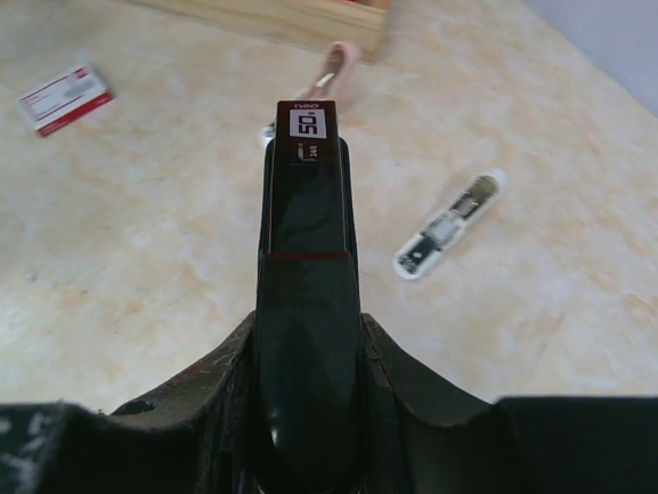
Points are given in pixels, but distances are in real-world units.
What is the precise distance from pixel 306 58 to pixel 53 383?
351mm

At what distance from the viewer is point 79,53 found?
409mm

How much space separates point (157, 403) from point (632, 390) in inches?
16.18

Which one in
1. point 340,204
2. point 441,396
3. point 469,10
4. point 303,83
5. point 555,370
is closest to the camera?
point 441,396

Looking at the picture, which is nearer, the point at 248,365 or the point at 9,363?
the point at 248,365

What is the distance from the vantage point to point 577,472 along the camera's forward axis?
3.2 centimetres

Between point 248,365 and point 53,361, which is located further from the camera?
point 53,361

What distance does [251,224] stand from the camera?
37.4cm

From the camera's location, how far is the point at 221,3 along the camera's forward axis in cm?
40.2

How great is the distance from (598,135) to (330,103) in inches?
14.67

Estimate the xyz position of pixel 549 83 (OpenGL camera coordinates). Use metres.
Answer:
(0.221, 0.163, -0.451)

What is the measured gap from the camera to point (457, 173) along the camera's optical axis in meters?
0.408

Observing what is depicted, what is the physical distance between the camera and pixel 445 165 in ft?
1.343

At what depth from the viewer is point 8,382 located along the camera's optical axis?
0.318 metres

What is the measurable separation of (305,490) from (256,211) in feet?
0.975

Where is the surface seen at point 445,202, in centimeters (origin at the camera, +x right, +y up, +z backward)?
(10.3, 3.9, -39.8)

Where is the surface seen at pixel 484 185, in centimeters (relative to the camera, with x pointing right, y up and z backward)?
(11.6, 4.6, -33.5)

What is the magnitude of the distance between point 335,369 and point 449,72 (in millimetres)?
406

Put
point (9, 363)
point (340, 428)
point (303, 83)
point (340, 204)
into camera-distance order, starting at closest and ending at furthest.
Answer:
point (340, 428) → point (340, 204) → point (9, 363) → point (303, 83)

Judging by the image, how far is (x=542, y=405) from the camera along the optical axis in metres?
0.036

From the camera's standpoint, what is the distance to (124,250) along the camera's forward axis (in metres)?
0.357

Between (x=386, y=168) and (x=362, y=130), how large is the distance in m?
0.043
